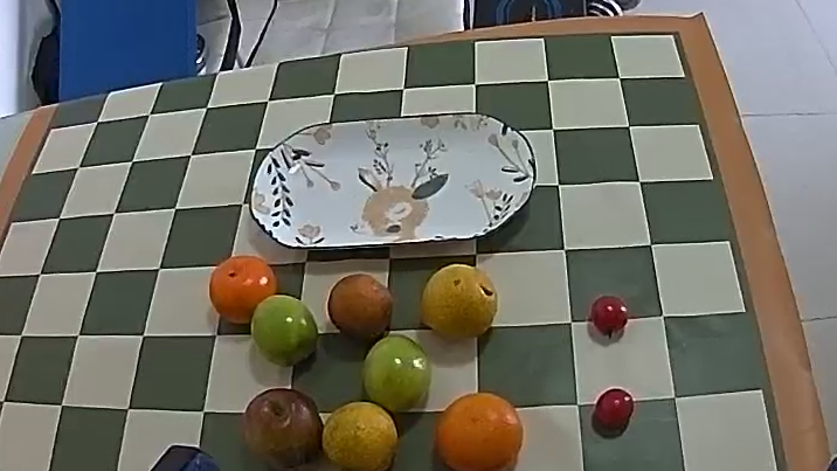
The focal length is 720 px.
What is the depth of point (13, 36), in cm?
115.2
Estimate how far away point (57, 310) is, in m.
0.639
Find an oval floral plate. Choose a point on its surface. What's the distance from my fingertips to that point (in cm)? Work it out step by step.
Where the fingertips would meet: at (527, 444), depth ≈ 12.9 cm
Oval floral plate: at (407, 177), depth ≈ 71.1 cm
Ahead = object depth − fingertip depth = 71.1 − 12.9 = 58.2 cm
Right of the fingertips ≈ -11.5 cm
Down from the fingertips ≈ -10.4 cm
Distance = √(ahead² + right² + down²) = √(58.2² + (-11.5)² + (-10.4)²) = 60.2 cm
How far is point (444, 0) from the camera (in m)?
1.382
